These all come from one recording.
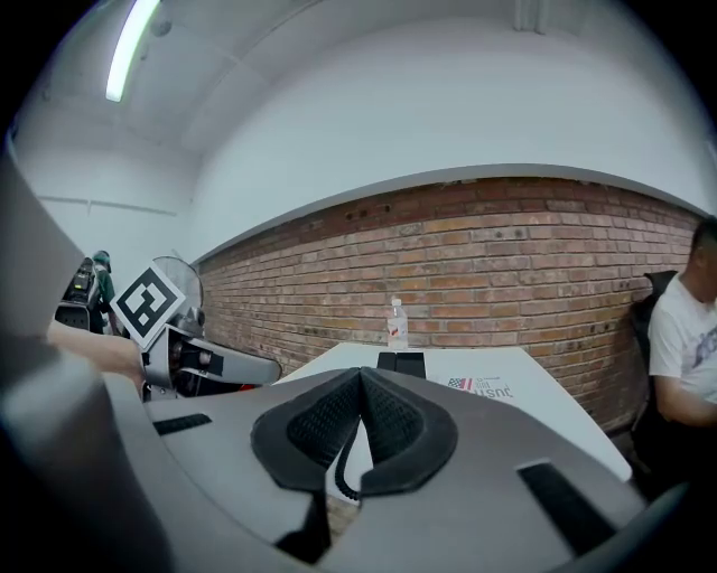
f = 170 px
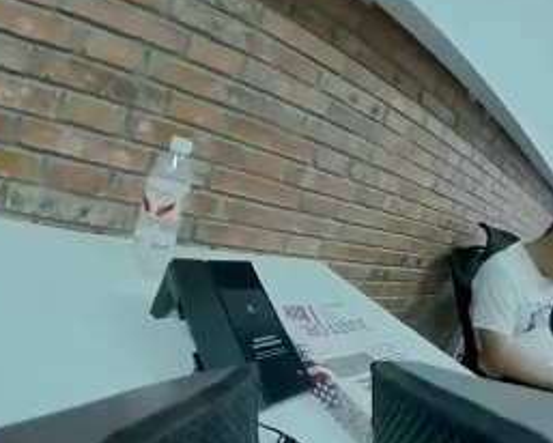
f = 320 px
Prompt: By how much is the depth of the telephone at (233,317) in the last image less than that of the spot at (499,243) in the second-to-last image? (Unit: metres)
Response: 0.183m

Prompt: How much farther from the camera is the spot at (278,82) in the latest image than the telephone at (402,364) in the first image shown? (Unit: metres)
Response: 0.289m

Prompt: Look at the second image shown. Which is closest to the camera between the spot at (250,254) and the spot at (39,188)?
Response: the spot at (39,188)

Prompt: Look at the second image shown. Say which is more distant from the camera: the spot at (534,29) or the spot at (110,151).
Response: the spot at (534,29)

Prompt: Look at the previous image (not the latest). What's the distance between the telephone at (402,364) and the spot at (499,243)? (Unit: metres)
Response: ~0.593m

